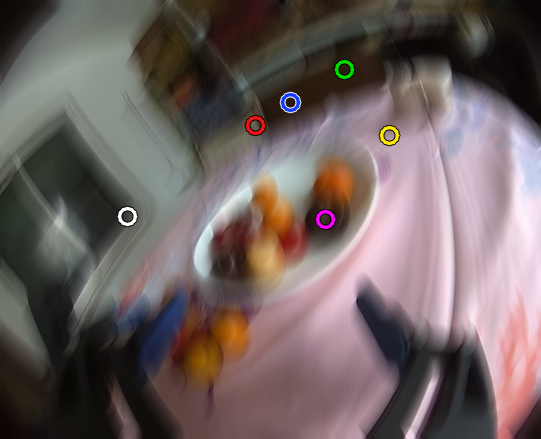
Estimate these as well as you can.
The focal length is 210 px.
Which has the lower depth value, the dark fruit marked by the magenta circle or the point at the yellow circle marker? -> the dark fruit marked by the magenta circle
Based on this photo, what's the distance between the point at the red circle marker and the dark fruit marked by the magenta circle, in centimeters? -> approx. 116.7 centimeters
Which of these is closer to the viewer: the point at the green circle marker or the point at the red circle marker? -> the point at the green circle marker
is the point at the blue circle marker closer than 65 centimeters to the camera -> no
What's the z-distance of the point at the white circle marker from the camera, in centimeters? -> approx. 121.6 centimeters
